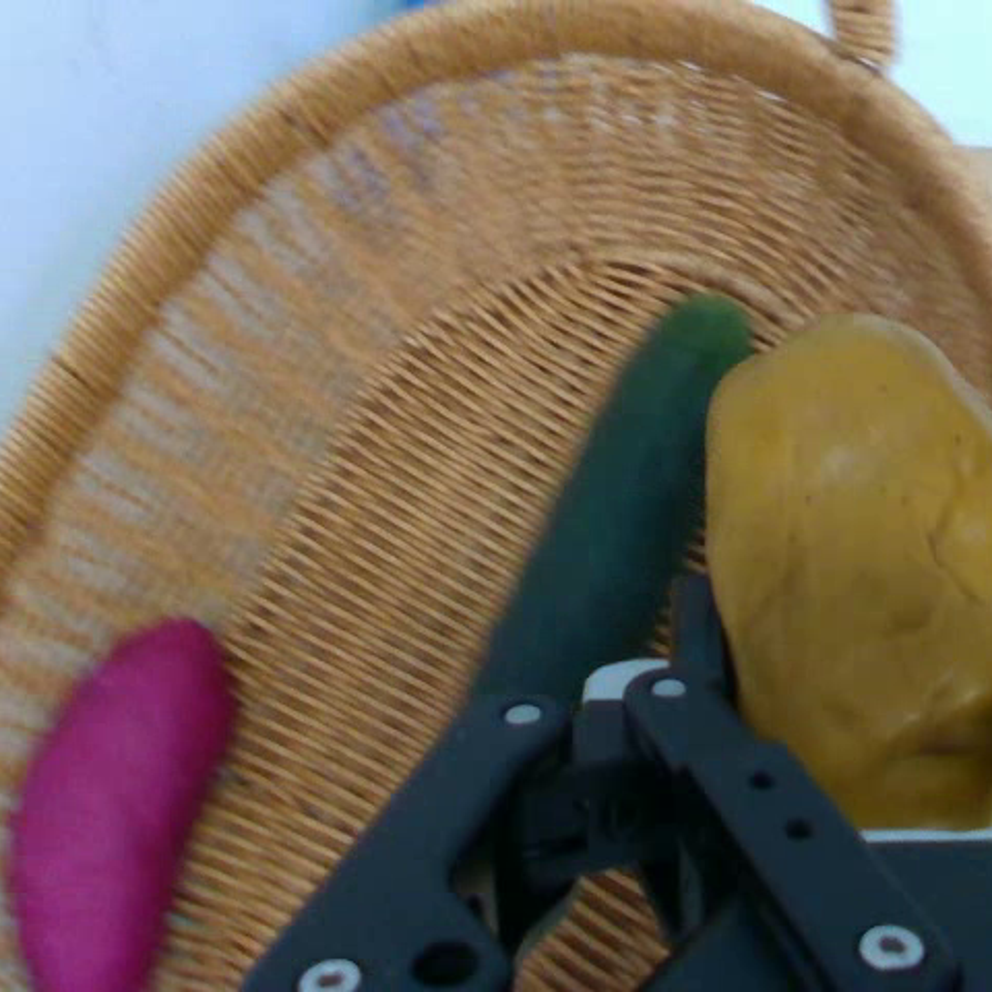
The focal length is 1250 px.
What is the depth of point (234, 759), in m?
0.366
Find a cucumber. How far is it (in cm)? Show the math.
Location: (629, 507)
Endpoints: (567, 481), (690, 540)
Size in pixels = √((690 − 567)² + (540 − 481)²) = 136 px
Real size ≈ 3.5 cm
Distance = focal length × real size / size in pixels = 1250 × 3.5 / 136 = 32.2 cm
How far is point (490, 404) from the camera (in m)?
0.389
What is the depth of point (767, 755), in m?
0.121
